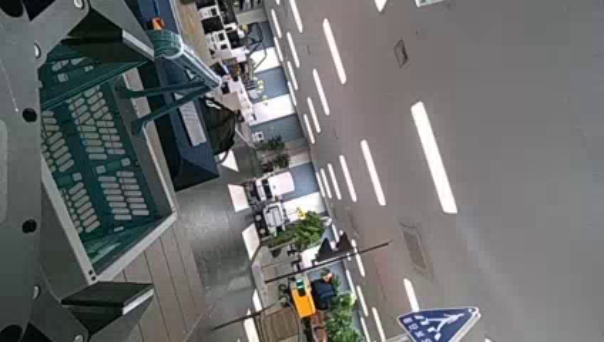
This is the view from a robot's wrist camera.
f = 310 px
In this picture, how far from the camera is point (x=89, y=166)?
a. 37.7 cm
b. 66.0 cm
=> a
how far away is point (x=110, y=114) from the camera in this shot
a. 76.7 cm
b. 37.6 cm
=> b
Please give distance of the crate at (x=93, y=157) from point (x=79, y=191).
a. 4.6 cm
b. 14.7 cm
c. 8.2 cm
d. 2.6 cm
=> a
Report the depth value at the crate at (x=93, y=157).
a. 19.3 cm
b. 37.7 cm
c. 73.7 cm
=> b
Judging from the image, how far is point (x=134, y=223) from point (x=453, y=237)?
a. 217.6 cm
b. 358.1 cm
=> b
